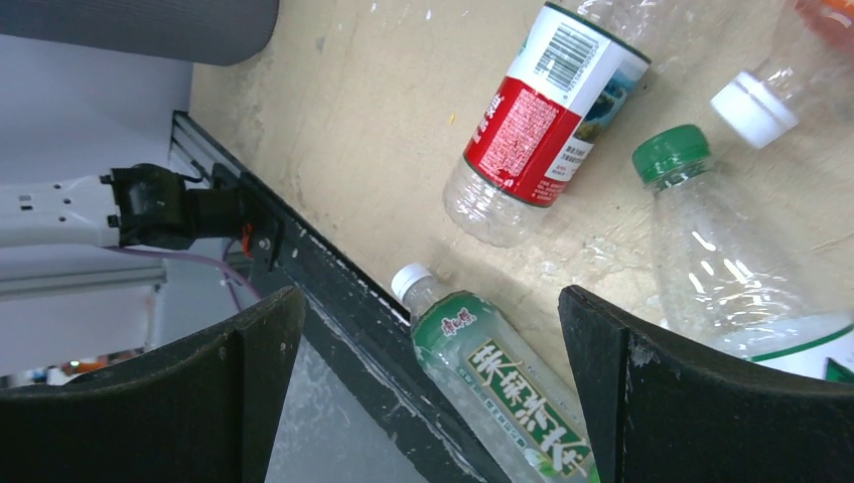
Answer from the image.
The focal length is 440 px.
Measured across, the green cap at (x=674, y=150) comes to 1.8 cm.
